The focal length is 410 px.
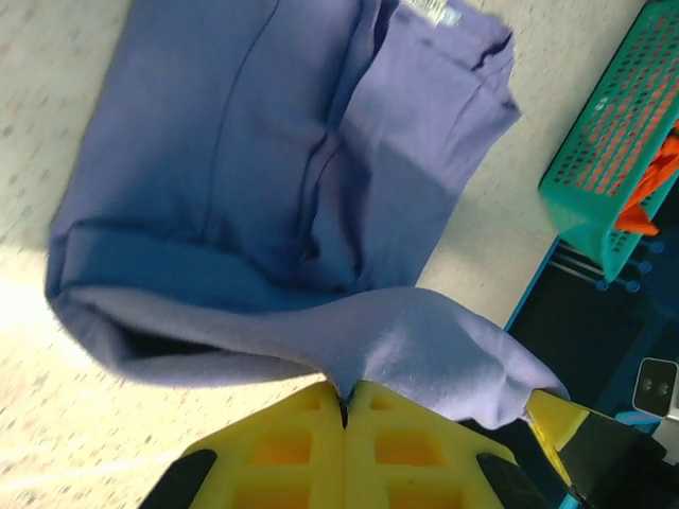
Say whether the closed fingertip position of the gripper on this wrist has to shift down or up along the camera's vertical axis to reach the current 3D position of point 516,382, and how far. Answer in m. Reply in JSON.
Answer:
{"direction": "down", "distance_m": 0.057}

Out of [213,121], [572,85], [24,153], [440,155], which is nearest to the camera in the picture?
[24,153]

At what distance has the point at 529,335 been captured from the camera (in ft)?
2.457

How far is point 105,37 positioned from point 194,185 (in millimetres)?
73

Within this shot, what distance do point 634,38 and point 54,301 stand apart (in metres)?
0.664

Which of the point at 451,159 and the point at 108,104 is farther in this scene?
the point at 451,159

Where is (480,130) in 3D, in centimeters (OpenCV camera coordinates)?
(12.8, -11.2, 37.3)

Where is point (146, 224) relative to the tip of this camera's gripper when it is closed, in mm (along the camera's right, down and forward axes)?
(-96, -49, 108)

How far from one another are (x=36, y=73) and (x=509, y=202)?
1.546 ft

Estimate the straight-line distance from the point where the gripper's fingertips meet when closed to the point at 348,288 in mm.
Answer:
218

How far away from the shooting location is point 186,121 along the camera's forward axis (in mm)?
195

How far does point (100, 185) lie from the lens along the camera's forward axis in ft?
0.593

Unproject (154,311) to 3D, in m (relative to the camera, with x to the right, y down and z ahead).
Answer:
(-0.076, 0.024, 0.169)

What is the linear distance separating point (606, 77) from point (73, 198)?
60.5 centimetres

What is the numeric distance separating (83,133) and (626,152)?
53.0 cm

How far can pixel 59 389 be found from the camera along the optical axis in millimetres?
209

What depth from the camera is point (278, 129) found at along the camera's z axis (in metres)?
0.233

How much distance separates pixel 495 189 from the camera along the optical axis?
1.506ft

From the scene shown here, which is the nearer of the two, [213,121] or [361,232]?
[213,121]

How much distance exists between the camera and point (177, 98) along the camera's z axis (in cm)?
18.8

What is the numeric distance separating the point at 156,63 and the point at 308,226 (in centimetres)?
12.9

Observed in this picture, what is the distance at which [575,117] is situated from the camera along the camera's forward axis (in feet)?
1.732

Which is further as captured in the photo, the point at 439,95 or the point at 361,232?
the point at 439,95

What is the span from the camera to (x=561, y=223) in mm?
598

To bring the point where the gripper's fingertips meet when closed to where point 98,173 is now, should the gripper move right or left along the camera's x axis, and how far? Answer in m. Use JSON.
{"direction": "left", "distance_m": 0.106}

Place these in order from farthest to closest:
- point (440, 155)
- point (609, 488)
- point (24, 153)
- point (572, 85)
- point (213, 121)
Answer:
point (572, 85) → point (440, 155) → point (609, 488) → point (213, 121) → point (24, 153)

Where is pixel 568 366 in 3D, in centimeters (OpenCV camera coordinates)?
(39.3, 19.3, 70.4)
